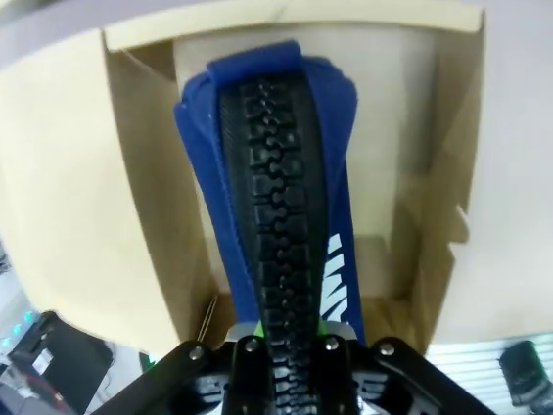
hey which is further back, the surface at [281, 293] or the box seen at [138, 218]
the box seen at [138, 218]
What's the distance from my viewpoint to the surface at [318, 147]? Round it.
4 inches
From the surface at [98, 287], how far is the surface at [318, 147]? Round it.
9 inches
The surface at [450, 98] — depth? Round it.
7 inches
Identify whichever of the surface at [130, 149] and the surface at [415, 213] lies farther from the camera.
the surface at [415, 213]
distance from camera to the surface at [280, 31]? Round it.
8 inches
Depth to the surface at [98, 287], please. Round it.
10 inches
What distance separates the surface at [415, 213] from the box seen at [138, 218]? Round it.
8 inches
